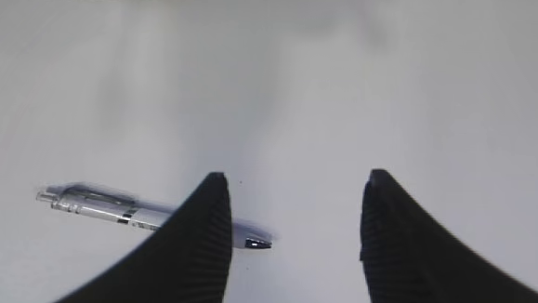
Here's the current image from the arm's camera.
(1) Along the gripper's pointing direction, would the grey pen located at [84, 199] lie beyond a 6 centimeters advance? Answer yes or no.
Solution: Yes.
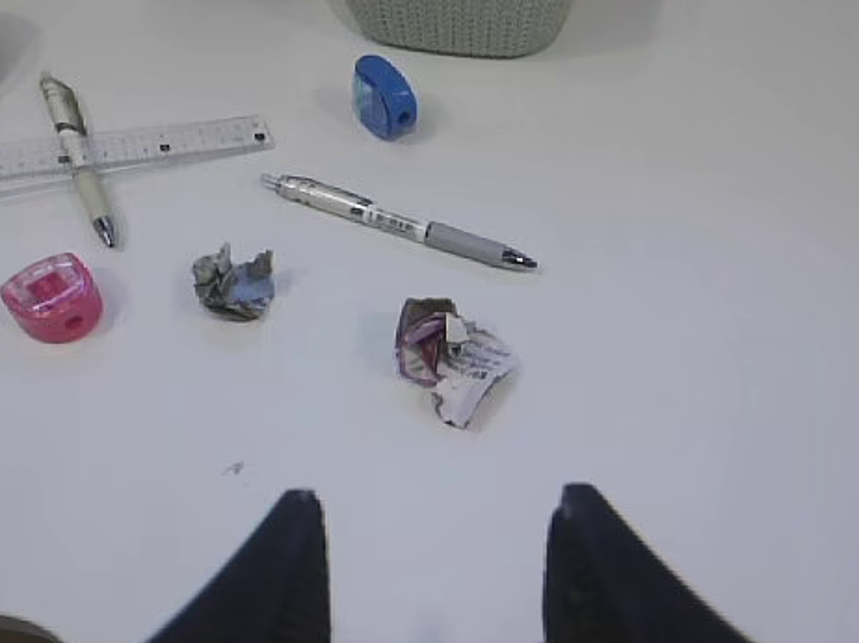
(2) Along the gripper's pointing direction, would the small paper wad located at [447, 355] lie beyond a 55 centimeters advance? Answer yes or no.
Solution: No.
